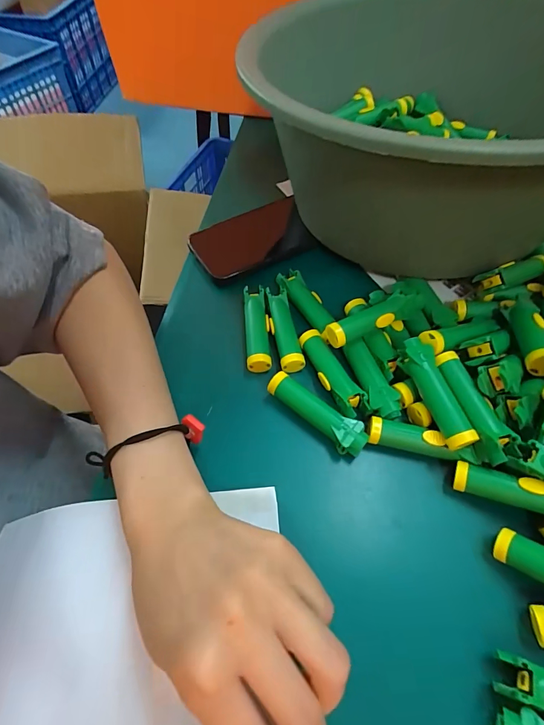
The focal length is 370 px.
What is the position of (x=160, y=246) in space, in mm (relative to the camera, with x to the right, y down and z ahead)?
(-223, -232, 735)

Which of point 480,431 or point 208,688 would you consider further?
point 480,431

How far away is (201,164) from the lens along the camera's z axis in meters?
1.290

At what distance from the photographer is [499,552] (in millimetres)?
222

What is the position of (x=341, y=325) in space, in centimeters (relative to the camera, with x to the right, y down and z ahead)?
(5.4, -2.9, 28.5)

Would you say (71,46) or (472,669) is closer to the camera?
(472,669)

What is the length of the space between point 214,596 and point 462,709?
0.158 m

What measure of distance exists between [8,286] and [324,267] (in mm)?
265

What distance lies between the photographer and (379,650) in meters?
0.223

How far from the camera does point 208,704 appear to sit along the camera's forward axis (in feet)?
0.459

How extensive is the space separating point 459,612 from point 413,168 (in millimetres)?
268

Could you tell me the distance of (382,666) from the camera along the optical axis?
21.8 cm

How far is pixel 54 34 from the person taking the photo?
73.23 inches

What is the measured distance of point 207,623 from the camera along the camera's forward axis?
0.484 feet

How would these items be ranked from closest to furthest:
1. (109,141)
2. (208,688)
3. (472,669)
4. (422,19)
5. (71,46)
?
(208,688), (472,669), (422,19), (109,141), (71,46)

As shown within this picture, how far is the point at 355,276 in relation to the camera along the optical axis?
0.366 m

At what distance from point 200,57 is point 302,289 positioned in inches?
11.42

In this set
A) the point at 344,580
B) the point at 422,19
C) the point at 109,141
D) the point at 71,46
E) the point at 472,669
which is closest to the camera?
the point at 472,669

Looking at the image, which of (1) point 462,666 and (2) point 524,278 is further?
(2) point 524,278

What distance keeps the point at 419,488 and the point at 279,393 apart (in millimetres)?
120

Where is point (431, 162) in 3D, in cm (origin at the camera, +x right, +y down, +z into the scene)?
(8.8, -11.0, 20.3)

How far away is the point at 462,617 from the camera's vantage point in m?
0.219

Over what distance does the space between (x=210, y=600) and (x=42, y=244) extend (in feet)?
0.759
